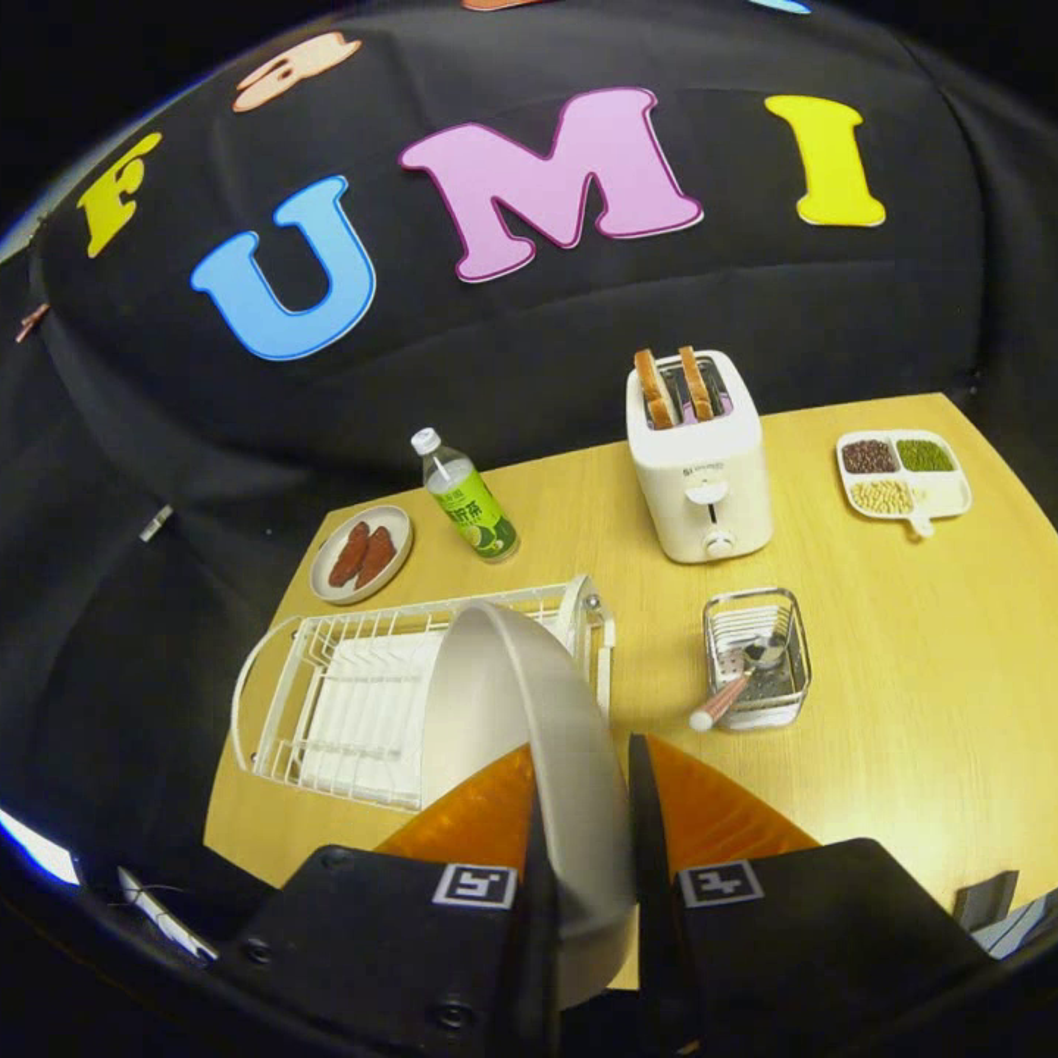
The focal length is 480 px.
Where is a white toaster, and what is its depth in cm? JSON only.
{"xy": [697, 457], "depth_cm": 39.3}
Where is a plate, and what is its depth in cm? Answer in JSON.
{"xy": [384, 516], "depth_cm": 72.4}
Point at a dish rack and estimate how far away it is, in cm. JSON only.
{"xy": [344, 725], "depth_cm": 47.2}
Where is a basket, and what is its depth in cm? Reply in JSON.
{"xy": [742, 614], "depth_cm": 36.9}
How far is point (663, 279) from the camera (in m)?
0.558
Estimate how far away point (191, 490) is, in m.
0.728
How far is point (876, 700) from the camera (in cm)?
34.0
